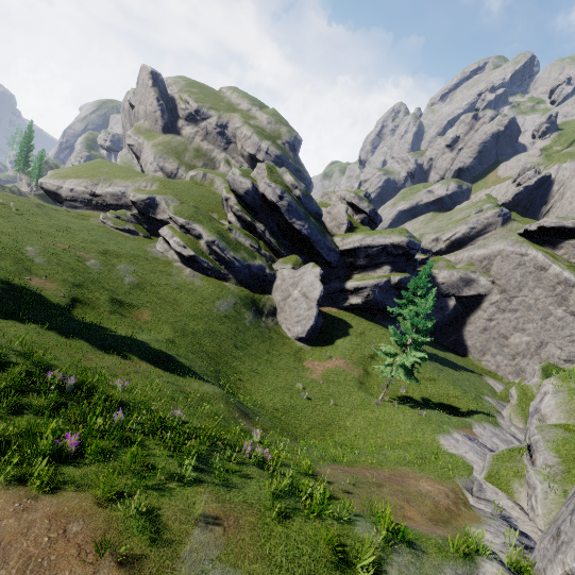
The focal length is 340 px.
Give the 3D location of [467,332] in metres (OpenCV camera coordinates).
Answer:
(27.26, 6.65, 51.99)

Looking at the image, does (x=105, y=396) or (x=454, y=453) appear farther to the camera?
(x=454, y=453)

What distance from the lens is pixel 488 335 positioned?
4943 cm

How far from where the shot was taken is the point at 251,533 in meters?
8.73

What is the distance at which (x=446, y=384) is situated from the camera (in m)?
36.2

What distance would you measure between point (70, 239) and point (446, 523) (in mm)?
36677

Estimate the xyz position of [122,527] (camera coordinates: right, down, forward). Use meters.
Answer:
(-3.59, 5.20, 7.62)

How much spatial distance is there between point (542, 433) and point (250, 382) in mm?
20022

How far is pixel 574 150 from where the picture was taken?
70.5 metres

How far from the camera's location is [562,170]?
6667 centimetres

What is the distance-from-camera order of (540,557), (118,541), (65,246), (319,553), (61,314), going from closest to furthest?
(118,541) < (319,553) < (540,557) < (61,314) < (65,246)

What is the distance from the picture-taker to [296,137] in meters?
69.2

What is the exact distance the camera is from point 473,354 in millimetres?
50298

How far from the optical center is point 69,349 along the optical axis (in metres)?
18.3

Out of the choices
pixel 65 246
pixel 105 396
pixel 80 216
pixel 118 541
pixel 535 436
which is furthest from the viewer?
pixel 80 216

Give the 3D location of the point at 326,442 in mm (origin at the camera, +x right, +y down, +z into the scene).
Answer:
(2765, 10909, 24535)

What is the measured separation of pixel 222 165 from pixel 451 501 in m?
64.1

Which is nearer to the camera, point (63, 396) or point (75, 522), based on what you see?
point (75, 522)

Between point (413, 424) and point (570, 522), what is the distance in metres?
15.7

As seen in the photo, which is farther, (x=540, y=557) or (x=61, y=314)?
(x=61, y=314)

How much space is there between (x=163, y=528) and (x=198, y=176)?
55.2 m

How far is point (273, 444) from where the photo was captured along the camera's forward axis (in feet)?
58.5

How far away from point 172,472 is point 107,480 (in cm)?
221
